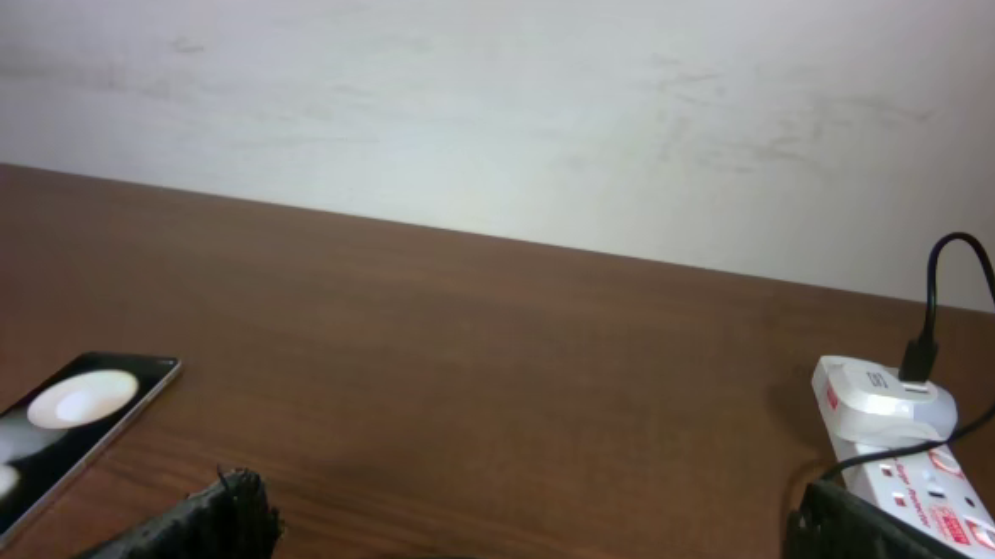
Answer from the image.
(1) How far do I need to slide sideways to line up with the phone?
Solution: 28.7 cm to the left
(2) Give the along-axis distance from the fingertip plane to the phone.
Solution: 19.3 cm
